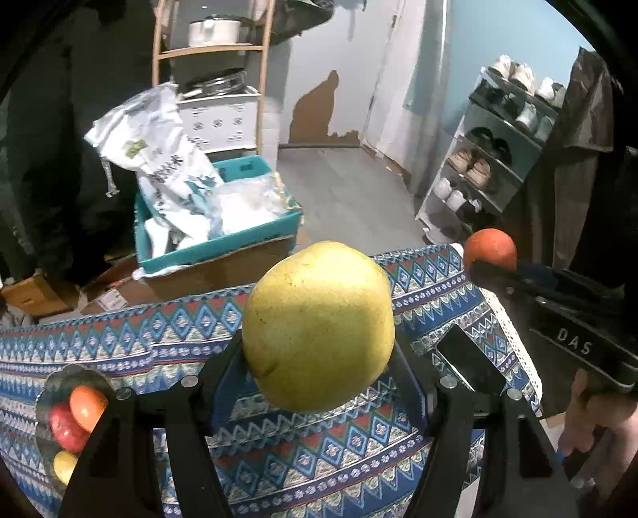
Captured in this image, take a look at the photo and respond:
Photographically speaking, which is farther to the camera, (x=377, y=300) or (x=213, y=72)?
(x=213, y=72)

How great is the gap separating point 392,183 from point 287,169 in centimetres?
66.7

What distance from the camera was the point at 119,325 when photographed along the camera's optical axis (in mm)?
265

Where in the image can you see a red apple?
[66, 428]

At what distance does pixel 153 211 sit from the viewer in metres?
0.41

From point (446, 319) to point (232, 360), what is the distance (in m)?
0.41

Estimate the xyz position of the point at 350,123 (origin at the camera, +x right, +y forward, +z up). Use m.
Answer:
(0.243, 1.546, 1.055)

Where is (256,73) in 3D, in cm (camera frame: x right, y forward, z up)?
(-23.0, 68.5, 73.5)

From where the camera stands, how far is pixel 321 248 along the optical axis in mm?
105

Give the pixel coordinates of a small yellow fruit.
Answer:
(64, 466)

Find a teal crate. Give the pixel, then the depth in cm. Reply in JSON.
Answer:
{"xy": [223, 247], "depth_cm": 45.1}

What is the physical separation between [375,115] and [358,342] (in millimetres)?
1857

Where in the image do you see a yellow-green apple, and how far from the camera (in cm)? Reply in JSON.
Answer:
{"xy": [318, 325], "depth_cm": 8.5}

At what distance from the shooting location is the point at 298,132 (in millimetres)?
1461

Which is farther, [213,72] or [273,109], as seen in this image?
[273,109]

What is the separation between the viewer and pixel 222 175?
589 millimetres

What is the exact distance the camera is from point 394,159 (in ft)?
5.16

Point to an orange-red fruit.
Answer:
(88, 407)

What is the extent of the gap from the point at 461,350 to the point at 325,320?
1.230ft

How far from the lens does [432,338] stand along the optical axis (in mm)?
366

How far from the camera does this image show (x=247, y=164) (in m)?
0.62

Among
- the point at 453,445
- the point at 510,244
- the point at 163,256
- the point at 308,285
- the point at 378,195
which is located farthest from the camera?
the point at 378,195
